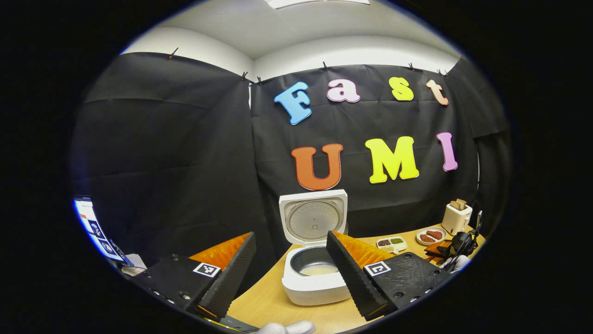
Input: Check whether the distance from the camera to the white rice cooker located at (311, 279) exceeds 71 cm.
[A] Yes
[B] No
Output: [B] No
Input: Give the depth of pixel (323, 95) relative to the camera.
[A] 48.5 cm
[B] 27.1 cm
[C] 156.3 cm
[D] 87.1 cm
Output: [D] 87.1 cm
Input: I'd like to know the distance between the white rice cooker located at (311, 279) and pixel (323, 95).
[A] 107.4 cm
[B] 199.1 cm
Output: [A] 107.4 cm
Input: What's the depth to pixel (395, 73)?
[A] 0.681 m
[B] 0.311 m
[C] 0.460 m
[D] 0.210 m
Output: [A] 0.681 m
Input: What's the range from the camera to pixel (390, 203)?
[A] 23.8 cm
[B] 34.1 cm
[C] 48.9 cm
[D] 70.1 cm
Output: [D] 70.1 cm
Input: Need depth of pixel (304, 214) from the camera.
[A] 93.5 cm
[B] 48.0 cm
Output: [B] 48.0 cm
